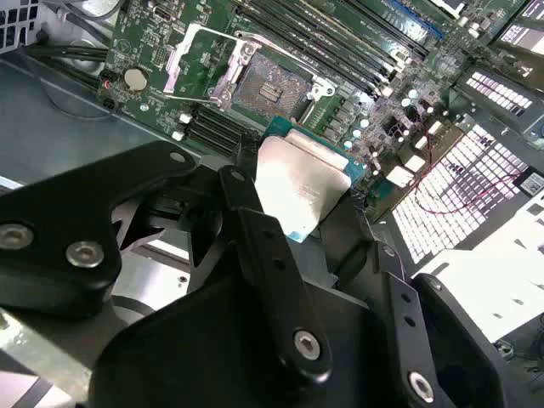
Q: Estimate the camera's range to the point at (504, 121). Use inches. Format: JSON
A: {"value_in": 10.1}
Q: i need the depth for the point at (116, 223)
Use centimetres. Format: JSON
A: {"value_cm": 8.4}
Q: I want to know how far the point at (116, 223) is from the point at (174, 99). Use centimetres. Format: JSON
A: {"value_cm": 26.4}
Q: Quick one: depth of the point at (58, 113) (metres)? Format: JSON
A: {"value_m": 0.285}
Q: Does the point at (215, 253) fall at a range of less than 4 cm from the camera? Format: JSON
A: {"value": false}
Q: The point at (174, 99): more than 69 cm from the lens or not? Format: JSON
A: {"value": false}
